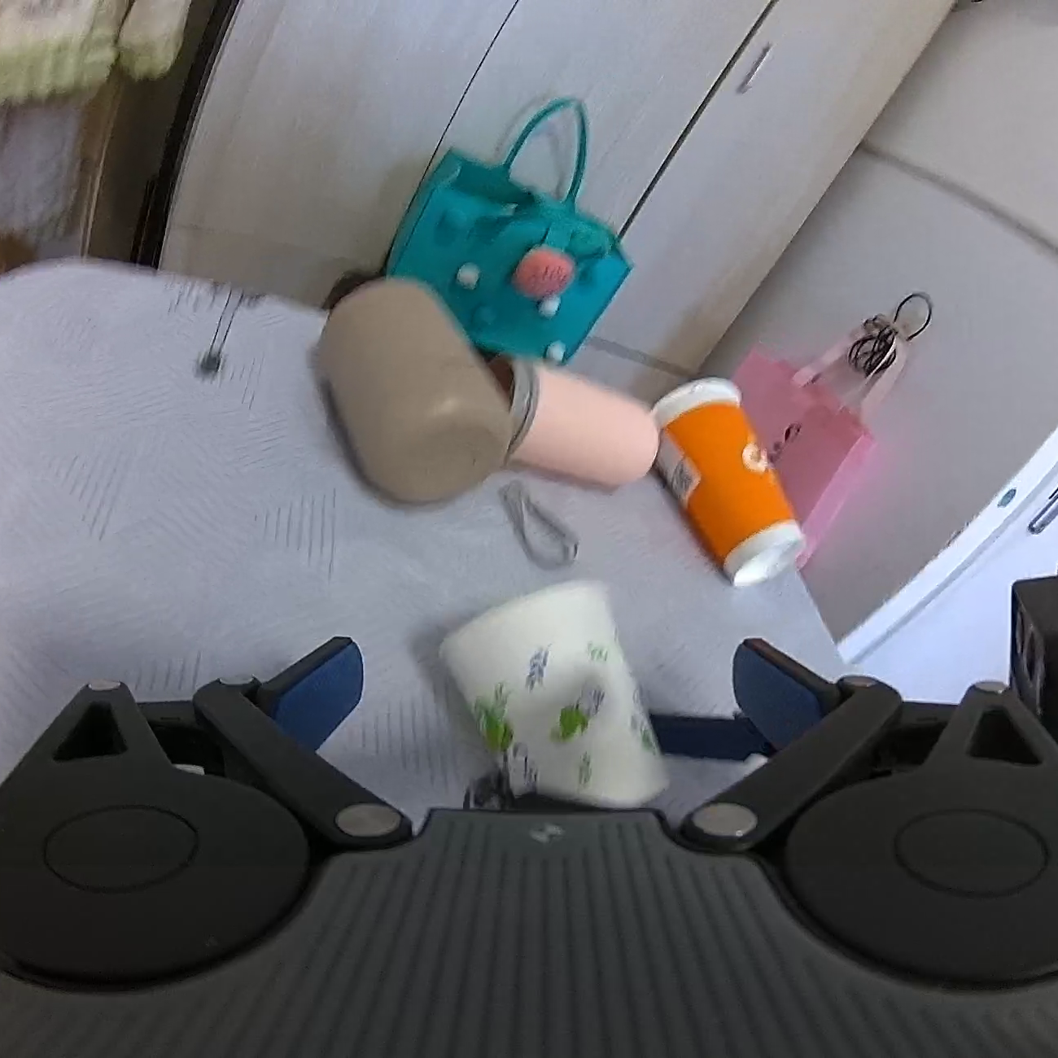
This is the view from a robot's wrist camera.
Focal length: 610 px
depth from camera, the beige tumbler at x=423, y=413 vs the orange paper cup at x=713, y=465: closer
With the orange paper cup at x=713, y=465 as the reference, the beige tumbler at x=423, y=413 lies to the left in the picture.
